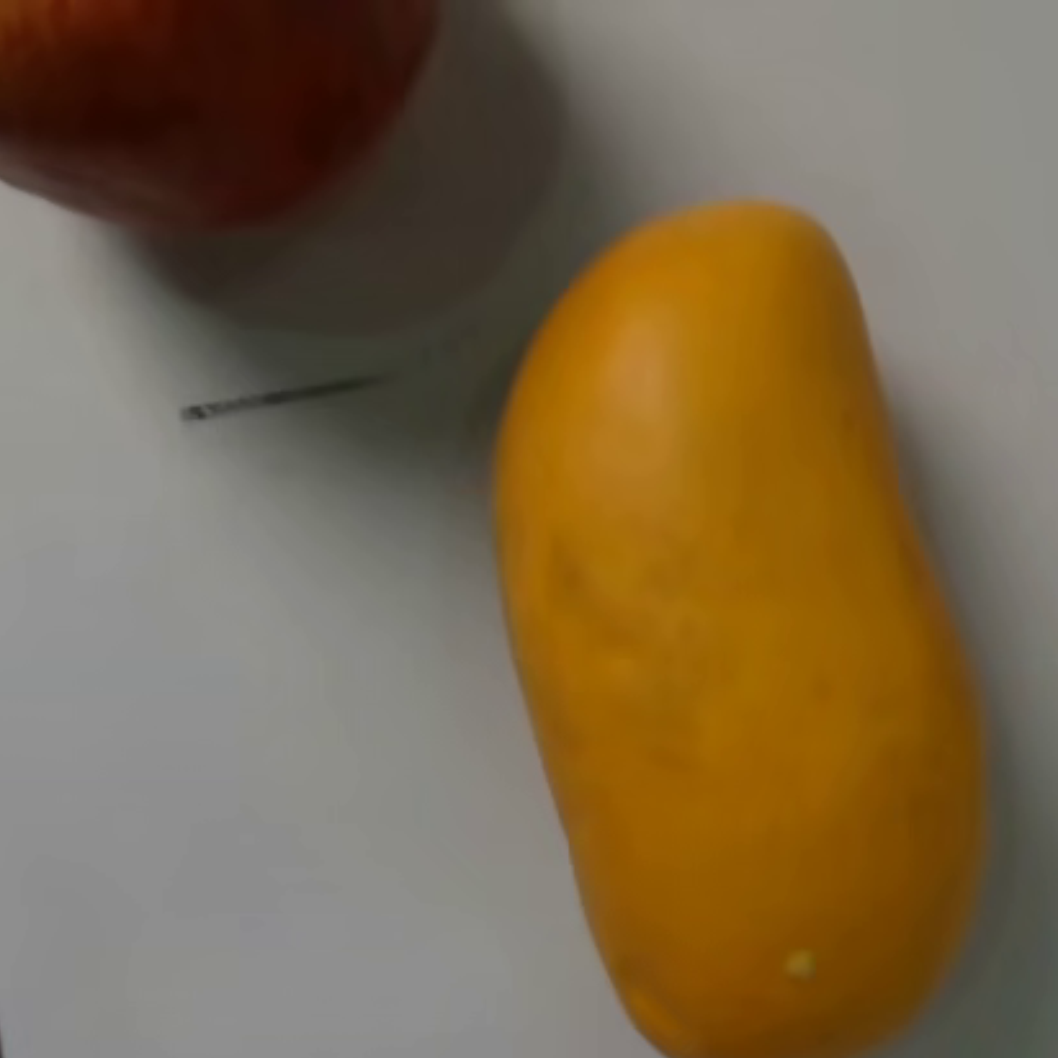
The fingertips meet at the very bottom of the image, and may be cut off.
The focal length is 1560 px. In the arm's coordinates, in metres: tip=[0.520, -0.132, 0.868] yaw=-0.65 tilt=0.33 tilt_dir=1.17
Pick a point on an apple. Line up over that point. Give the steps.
Apple: at (145, 99)
Spot straight below the gripper: (625, 793)
Error right in the picture ≈ -0.060 m
Error up in the picture ≈ 0.087 m
Picture right, in the arm's axes = (cos(yaw), sin(yaw)) = (cos(-0.65), sin(-0.65)) = (0.796, -0.605)
Picture up, in the arm's axes = (-sin(yaw), cos(yaw)) = (0.605, 0.796)
Move = error right × picture right + error up × picture up = -0.060 × (0.796, -0.605) + 0.087 × (0.605, 0.796) = (0.005, 0.106) m
New position = tip + move = (0.520, -0.132) + (0.005, 0.106) = (0.525, -0.026) m
Distance to move = √(0.005² + 0.106²) = 0.106 m
Lined up before the move (within 0.02 m)? 0.106 ≥ 0.02, so no
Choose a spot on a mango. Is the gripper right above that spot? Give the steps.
Mango: at (737, 647)
Spot straight below the gripper: (625, 793)
Error right in the picture ≈ 0.013 m
Error up in the picture ≈ 0.020 m
Picture right, in the arm's axes = (cos(yaw), sin(yaw)) = (cos(-0.65), sin(-0.65)) = (0.796, -0.605)
Picture up, in the arm's axes = (-sin(yaw), cos(yaw)) = (0.605, 0.796)
Move = error right × picture right + error up × picture up = 0.013 × (0.796, -0.605) + 0.020 × (0.605, 0.796) = (0.022, 0.008) m
New position = tip + move = (0.520, -0.132) + (0.022, 0.008) = (0.542, -0.124) m
Distance to move = √(0.022² + 0.008²) = 0.023 m
Lined up (within 0.02 m)? 0.023 ≥ 0.02, so no
